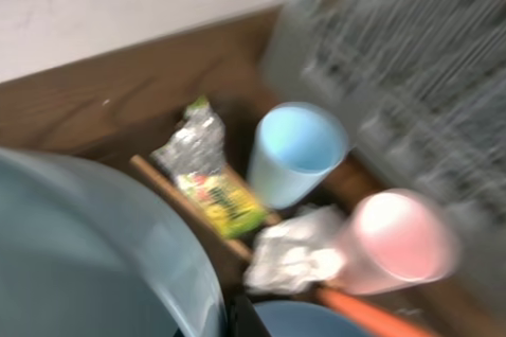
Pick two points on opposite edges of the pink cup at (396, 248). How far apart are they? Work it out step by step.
True size ≈ 7.6 cm
Endpoints: (383, 191), (405, 287)
Size in pixels = √((405 − 383)² + (287 − 191)²) = 98 px
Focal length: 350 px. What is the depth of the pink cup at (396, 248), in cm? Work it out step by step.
Distance from the camera = focal length × true size / size in pixels = 350 × 7.6 / 98 = 27.1 cm
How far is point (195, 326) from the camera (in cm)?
6.3
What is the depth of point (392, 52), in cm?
49.7
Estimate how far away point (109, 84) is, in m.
0.413
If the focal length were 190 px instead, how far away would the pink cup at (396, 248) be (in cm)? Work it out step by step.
Distance from the camera = focal length × true size / size in pixels = 190 × 7.6 / 98 = 14.7 cm
